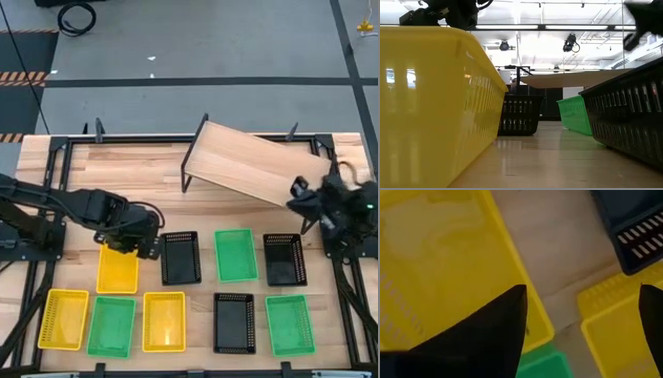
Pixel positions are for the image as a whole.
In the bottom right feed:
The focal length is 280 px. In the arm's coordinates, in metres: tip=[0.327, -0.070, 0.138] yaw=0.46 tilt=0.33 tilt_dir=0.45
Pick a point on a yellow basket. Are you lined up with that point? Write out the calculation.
Yellow basket: pixel (405, 255)
Where the gripper would land: (517, 215)
Error right in the picture ≈ -0.093 m
Error up in the picture ≈ -0.026 m
Picture right, in the arm's axes = (cos(yaw), sin(yaw)) = (cos(0.46), sin(0.46)) = (0.896, 0.444)
Picture up, in the arm's axes = (-sin(yaw), cos(yaw)) = (-0.444, 0.896)
Move = error right · picture right + error up · picture up = -0.093 · (0.896, 0.444) + (-0.026) · (-0.444, 0.896) = (-0.072, -0.065) m
Target = tip + move = (0.327, -0.070) + (-0.072, -0.065) = (0.255, -0.135) m
Length of the move = √((-0.072)² + (-0.065)²) = 0.097 m
Lined up (within 0.02 m)? 0.097 ≥ 0.02, so no
